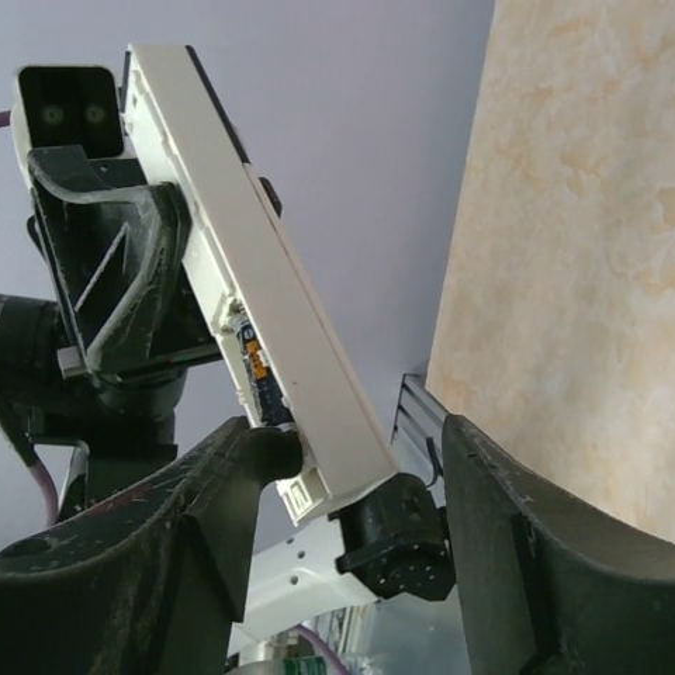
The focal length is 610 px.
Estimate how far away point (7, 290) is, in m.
0.64
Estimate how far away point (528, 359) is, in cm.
52.7
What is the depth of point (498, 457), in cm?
11.2
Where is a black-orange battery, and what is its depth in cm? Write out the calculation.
Pixel: (262, 380)
Endpoints: (240, 315), (279, 426)
Span in the image = sqrt((279 - 240)**2 + (426 - 315)**2) = 118 px
Physical span ~ 3.2 cm
Depth = focal length * physical span / span in the image = 610 * 3.2 / 118 = 16.5 cm
